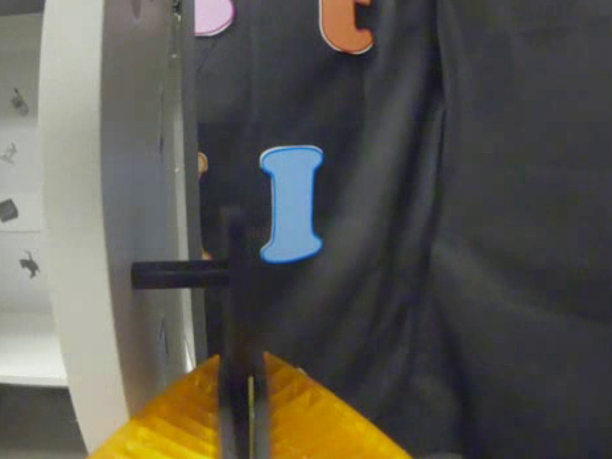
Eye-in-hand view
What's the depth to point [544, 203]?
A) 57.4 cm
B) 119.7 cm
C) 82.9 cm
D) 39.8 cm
C) 82.9 cm
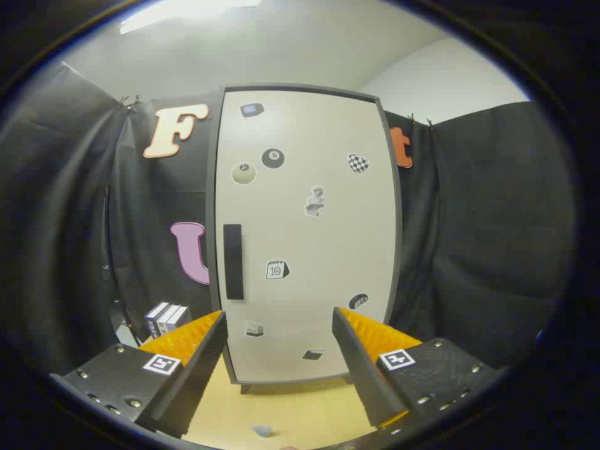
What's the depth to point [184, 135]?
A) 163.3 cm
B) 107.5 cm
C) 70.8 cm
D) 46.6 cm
C) 70.8 cm
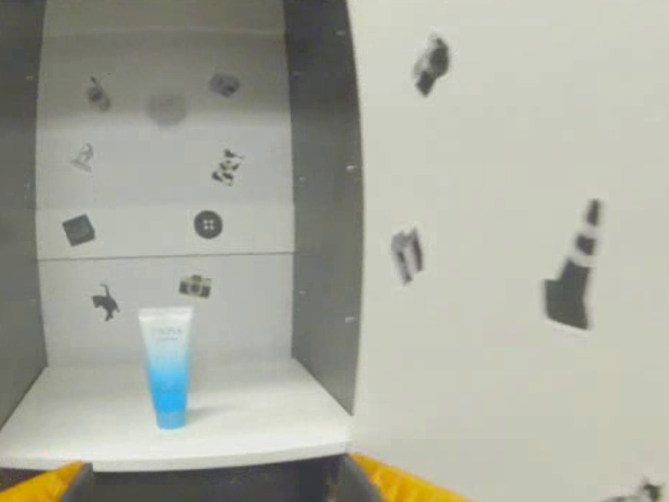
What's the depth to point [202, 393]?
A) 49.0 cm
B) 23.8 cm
A) 49.0 cm
